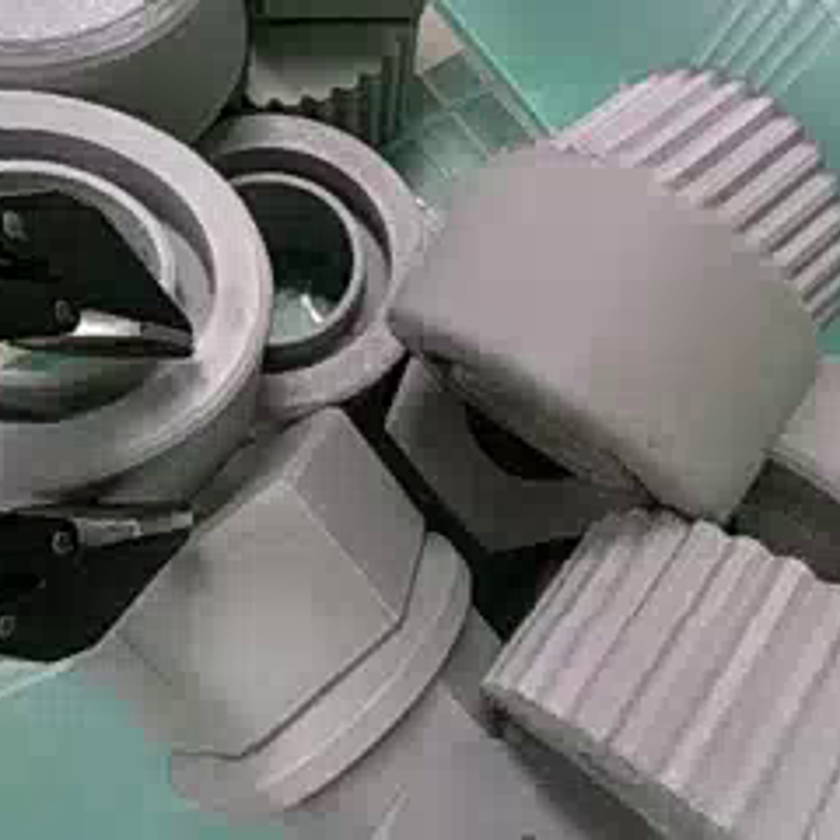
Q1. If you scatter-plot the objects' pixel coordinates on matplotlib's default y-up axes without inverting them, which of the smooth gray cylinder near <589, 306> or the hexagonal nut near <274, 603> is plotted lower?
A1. The smooth gray cylinder

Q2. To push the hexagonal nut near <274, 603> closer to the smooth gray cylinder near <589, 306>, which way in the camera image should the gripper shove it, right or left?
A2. Right

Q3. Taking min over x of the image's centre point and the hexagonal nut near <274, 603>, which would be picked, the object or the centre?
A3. The object

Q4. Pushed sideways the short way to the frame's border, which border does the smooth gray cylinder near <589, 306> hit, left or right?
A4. Right

